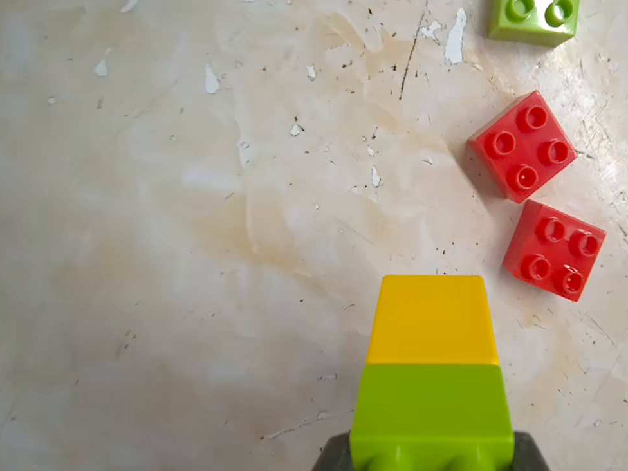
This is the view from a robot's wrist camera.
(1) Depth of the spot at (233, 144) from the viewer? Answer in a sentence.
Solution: The camera is separated from the spot at (233, 144) by 20 cm.
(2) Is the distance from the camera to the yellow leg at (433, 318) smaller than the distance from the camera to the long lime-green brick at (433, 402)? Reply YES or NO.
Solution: NO.
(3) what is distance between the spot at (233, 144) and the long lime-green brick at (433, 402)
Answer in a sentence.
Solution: The spot at (233, 144) and the long lime-green brick at (433, 402) are 14 cm apart.
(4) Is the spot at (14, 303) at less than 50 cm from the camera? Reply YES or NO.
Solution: YES.
